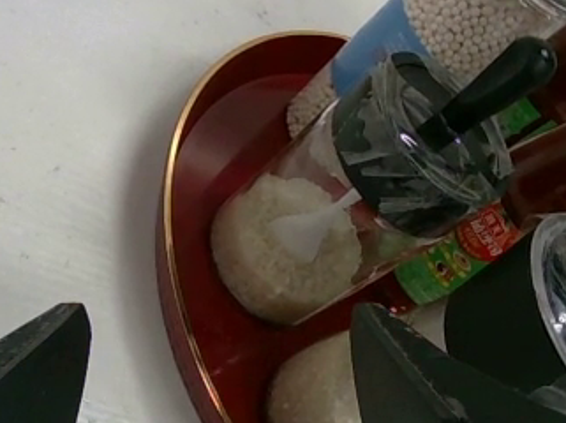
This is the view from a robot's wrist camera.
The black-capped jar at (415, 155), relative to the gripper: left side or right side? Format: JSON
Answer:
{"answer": "right"}
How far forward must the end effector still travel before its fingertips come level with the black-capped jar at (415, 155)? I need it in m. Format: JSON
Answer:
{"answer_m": 0.074}
